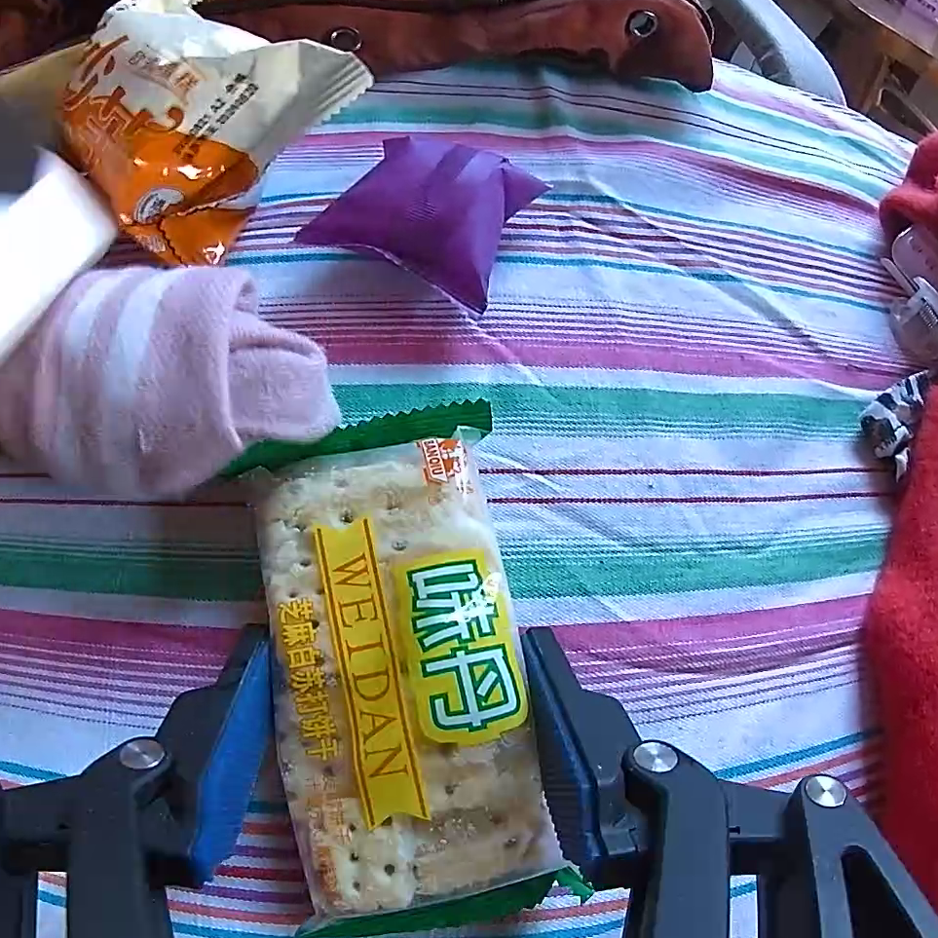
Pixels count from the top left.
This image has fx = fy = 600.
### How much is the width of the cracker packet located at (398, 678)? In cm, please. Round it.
5

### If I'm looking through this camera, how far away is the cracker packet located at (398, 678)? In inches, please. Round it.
4

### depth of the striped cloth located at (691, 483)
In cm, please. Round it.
14

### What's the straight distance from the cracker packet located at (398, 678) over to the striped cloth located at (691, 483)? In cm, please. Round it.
9

